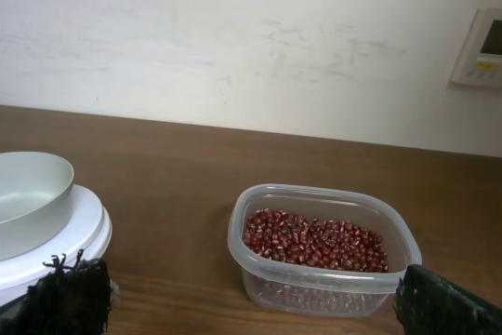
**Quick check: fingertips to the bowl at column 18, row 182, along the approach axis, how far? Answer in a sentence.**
Measured along the approach axis, the fingertips are short of the bowl at column 18, row 182 by 19.9 centimeters.

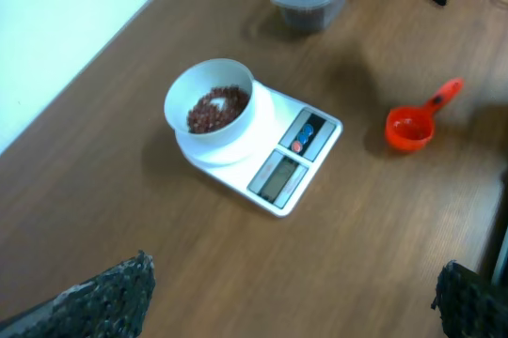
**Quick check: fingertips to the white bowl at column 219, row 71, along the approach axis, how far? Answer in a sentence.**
Measured along the approach axis, the fingertips are short of the white bowl at column 219, row 71 by 36.5 centimeters.

